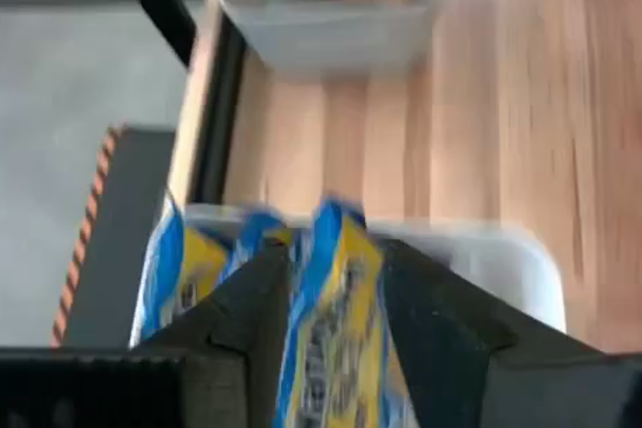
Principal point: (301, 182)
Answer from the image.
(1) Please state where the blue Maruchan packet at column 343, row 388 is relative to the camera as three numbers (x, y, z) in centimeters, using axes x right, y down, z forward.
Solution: (1.7, 8.4, 18.3)
